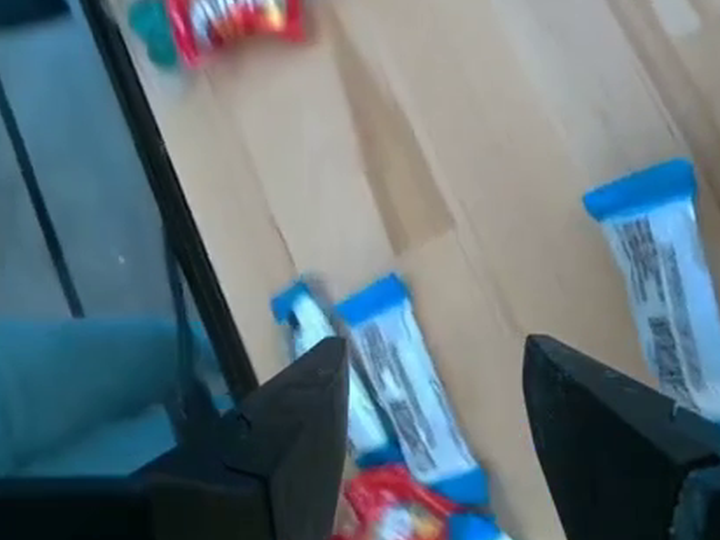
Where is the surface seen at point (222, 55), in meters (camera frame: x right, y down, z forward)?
(-0.066, -0.105, 0.278)

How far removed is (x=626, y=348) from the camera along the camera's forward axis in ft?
0.626

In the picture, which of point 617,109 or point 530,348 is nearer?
point 530,348

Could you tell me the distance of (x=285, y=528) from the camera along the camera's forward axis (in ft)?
0.213

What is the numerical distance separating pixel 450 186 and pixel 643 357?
93mm

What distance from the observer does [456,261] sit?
0.729ft

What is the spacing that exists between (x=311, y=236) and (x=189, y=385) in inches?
3.73

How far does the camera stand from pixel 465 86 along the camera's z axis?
21.2 centimetres

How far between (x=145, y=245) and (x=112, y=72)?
4.305 ft

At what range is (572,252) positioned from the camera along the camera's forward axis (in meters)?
0.197

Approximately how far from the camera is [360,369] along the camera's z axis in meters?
0.247

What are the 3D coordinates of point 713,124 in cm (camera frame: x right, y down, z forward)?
(11.0, -4.5, 16.9)

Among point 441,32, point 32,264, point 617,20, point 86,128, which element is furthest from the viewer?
point 32,264

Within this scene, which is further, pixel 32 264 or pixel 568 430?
pixel 32 264

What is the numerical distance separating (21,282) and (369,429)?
207.4cm

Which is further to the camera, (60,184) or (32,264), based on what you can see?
(32,264)

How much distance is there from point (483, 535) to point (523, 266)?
102mm

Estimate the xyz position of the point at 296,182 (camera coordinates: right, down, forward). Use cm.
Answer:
(-2.9, -4.0, 26.2)

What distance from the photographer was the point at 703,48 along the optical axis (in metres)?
0.168

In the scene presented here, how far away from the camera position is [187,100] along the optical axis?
0.295m

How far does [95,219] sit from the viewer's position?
5.535 feet

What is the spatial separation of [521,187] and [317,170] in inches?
3.70

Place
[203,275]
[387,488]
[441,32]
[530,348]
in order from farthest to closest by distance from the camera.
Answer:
[203,275] > [387,488] > [441,32] > [530,348]
